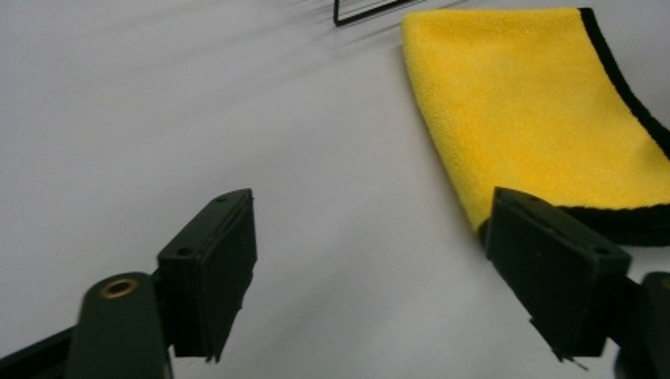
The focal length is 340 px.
Q1. If I'm looking through this camera, how far away is the spot at pixel (511, 59)?
A1. About 251mm.

Q2. If I'm looking through this camera, how far away is the cloth near (539, 103)?
A2. About 228mm.

Q3. If I'm looking through this camera, how far away is the spot at pixel (250, 251)?
A3. About 95mm.

Q4. If I'm looking through this camera, how far away is the spot at pixel (568, 76)?
A4. About 245mm.

